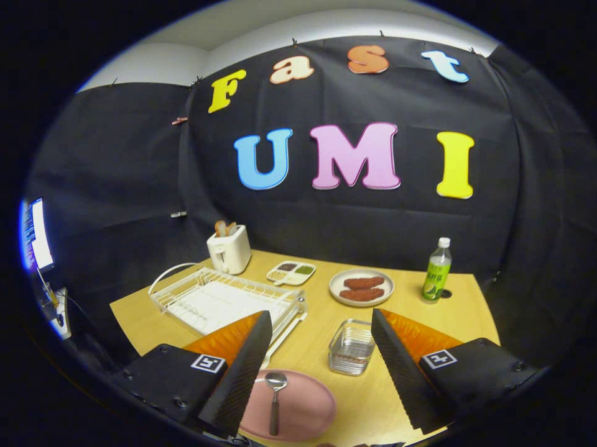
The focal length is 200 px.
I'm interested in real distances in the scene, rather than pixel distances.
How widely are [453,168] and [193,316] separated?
3.425 ft

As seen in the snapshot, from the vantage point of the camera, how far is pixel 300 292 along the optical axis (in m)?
0.475

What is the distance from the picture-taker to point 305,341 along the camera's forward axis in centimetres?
38.1

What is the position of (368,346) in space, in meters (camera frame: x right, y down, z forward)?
(0.129, 0.276, 0.310)

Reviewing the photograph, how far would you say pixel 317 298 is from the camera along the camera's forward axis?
561 millimetres

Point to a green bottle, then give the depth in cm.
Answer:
(436, 272), 41.0 cm

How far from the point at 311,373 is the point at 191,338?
1.031 feet

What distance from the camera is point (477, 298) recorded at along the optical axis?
14.86 inches

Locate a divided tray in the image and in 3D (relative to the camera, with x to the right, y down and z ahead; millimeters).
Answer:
(291,272), at (-26, 198, 706)

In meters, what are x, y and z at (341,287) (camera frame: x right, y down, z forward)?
(0.130, 0.226, 0.590)

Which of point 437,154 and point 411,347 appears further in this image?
point 437,154

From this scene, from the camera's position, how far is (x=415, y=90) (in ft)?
1.769

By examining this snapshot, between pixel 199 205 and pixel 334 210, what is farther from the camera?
pixel 199 205

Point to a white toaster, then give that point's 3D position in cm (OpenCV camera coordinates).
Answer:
[228,248], at (-25.5, 10.1, 70.2)

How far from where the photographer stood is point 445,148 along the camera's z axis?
0.565 m

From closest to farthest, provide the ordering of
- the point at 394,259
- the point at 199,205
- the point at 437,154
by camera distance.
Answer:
the point at 437,154 → the point at 394,259 → the point at 199,205

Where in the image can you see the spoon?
[275, 397]

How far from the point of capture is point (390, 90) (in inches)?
23.03

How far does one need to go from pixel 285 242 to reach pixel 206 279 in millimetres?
402

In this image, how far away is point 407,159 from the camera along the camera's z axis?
640mm

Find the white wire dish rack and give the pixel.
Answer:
[217,297]

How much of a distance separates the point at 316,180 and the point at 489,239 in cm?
79.4

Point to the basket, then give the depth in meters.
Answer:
(351,348), 0.316 meters
